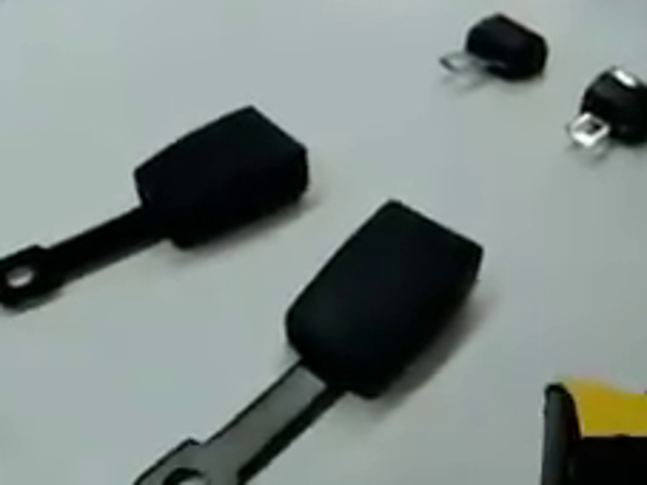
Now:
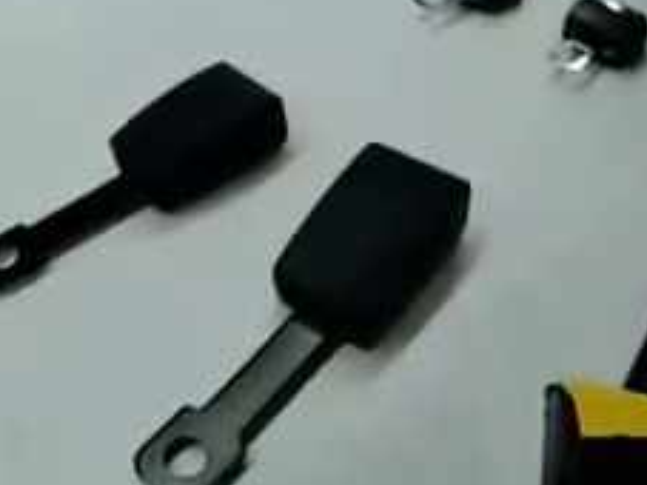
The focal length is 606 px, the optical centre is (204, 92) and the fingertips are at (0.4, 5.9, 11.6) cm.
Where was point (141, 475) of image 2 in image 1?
out of view
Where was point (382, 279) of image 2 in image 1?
[389, 334]
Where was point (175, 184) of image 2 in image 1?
[194, 221]
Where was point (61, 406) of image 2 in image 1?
[64, 427]
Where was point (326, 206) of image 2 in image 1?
[341, 259]
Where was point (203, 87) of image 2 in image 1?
[230, 129]
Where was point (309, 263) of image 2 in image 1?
[320, 312]
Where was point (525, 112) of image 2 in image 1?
[540, 181]
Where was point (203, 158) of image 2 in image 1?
[224, 199]
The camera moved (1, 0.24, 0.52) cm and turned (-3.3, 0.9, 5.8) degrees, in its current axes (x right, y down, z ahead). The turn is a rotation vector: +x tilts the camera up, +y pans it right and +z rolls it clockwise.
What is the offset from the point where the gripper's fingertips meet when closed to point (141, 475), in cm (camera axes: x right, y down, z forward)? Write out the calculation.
In image 1: out of view, so can't triangulate
Depth ≈ 17.1 cm
Right of the camera ≈ -2.1 cm
Down from the camera ≈ 12.6 cm
From the fingertips = (right, down, depth) − fingertips = (-2.1, 12.6, 17.1) − (0.4, 5.9, 11.6) = (-2.5, 6.7, 5.5) cm
Between the fingers? no
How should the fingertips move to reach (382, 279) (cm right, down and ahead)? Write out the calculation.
In image 1: (389, 334)
Lens distortion: too large to triangulate
Depth ≈ 19.8 cm
Right of the camera ≈ 6.2 cm
Down from the camera ≈ 6.5 cm
From the fingertips = (right, down, depth) − fingertips = (6.2, 6.5, 19.8) − (0.4, 5.9, 11.6) = (5.8, 0.6, 8.2) cm
Between the fingers? no
